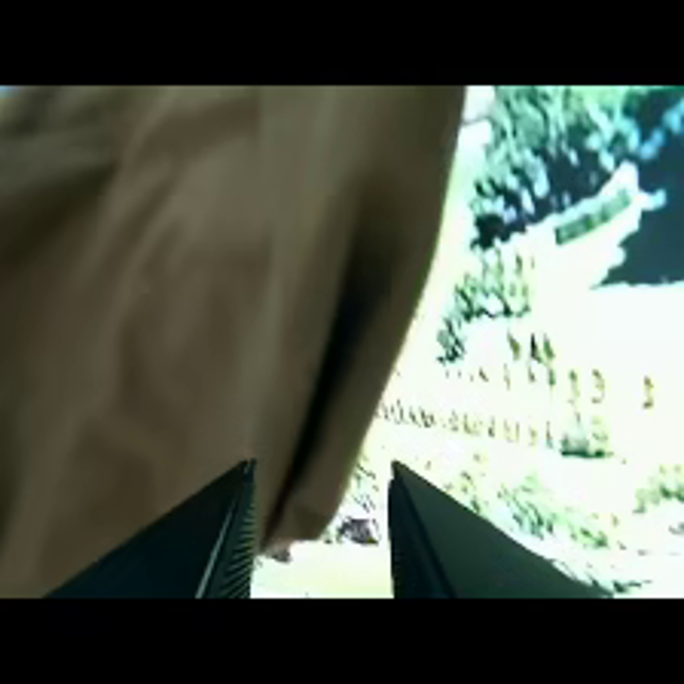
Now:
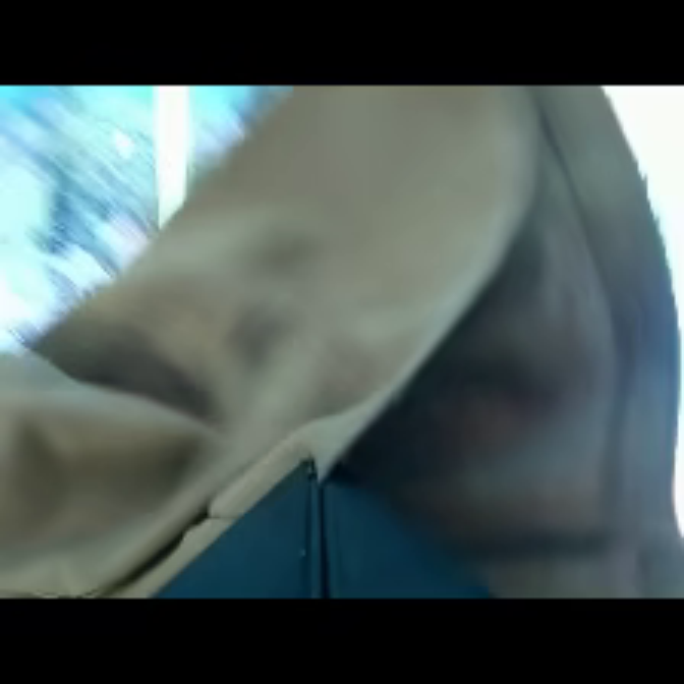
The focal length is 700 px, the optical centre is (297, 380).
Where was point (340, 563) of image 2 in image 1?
on the gripper
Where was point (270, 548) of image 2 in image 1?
on the gripper
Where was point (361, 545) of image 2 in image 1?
on the gripper
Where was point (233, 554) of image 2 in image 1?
on the gripper
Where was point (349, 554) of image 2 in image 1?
on the gripper
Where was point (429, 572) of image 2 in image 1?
on the gripper
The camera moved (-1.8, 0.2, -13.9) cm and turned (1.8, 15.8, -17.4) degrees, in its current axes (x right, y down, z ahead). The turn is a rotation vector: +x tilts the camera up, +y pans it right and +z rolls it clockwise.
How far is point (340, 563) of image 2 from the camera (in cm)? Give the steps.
Match in image 1: it moves with the camera, so can't triangulate
Depth ≈ 11.5 cm
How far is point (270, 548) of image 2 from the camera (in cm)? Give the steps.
Match in image 1: it moves with the camera, so can't triangulate
Depth ≈ 11.7 cm
